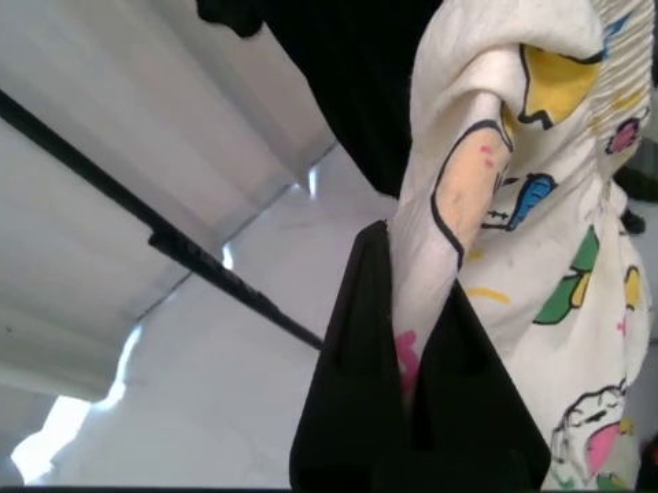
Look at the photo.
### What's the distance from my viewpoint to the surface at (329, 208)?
1.51 metres

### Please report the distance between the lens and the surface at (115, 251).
1.44 metres

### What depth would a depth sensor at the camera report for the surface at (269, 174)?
1.59 metres

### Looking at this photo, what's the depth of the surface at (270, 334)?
1.35 metres

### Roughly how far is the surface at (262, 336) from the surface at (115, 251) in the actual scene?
0.54 metres

